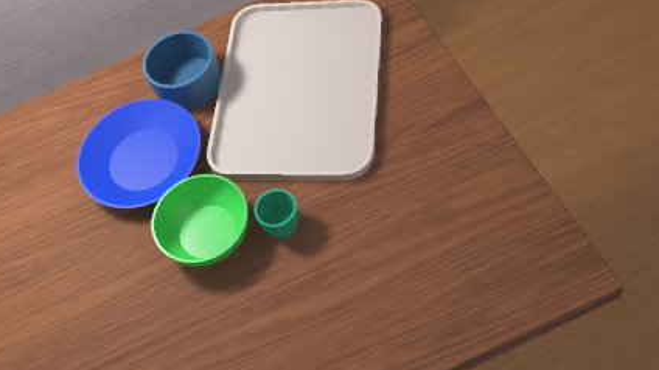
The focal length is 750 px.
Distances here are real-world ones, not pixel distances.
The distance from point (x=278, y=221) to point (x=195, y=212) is 10.5 cm.
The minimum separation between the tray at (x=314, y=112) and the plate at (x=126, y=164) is 1.2 cm.
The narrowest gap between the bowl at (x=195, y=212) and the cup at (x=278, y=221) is 0.8 cm.
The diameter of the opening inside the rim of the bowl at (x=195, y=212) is 10.5 cm.
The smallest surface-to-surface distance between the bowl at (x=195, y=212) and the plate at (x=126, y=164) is 0.7 cm.
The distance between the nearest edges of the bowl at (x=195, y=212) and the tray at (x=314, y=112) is 2.2 cm.
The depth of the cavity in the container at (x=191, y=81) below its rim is 4.7 cm.
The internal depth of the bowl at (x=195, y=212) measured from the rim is 3.6 cm.
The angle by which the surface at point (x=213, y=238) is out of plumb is 90°.
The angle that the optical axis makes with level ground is 59°.
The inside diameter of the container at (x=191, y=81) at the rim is 8.3 cm.
